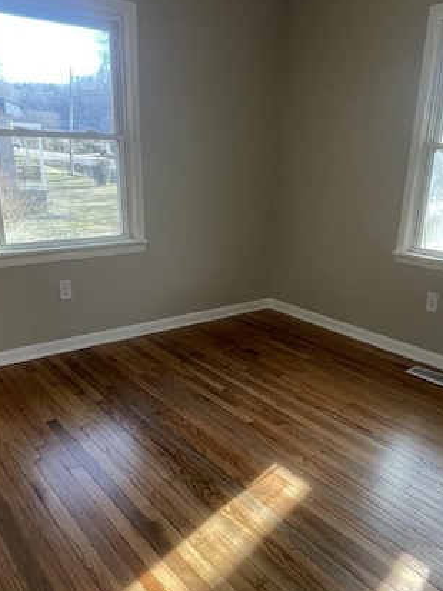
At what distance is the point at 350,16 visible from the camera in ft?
11.7

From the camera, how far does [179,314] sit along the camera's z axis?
3980mm

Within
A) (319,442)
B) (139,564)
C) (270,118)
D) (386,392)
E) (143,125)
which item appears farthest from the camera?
(270,118)

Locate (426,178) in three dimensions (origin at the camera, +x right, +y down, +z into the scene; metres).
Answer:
(1.33, -0.73, 3.26)

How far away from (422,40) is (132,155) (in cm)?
194

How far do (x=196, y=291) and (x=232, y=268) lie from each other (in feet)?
1.30

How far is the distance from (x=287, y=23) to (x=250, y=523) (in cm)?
372

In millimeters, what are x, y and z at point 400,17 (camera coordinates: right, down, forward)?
(1119, -1685, 3256)

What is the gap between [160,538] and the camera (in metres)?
1.72

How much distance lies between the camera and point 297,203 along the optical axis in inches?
163

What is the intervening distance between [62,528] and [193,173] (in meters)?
2.73

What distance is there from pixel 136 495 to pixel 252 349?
68.3 inches

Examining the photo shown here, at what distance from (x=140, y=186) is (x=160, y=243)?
0.43 m

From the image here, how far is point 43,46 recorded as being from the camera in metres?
3.10

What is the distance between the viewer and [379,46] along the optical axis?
340 centimetres

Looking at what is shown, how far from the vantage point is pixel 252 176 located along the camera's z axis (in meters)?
4.18

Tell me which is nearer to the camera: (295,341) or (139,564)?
(139,564)

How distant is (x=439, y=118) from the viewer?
3.17 m

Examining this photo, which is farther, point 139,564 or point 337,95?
point 337,95

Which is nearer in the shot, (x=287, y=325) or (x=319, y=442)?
(x=319, y=442)

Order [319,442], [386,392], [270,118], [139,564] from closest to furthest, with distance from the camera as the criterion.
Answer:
[139,564] → [319,442] → [386,392] → [270,118]

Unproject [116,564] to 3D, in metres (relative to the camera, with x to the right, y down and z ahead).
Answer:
(-0.36, 0.93, 1.60)

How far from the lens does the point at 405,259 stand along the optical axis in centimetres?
339
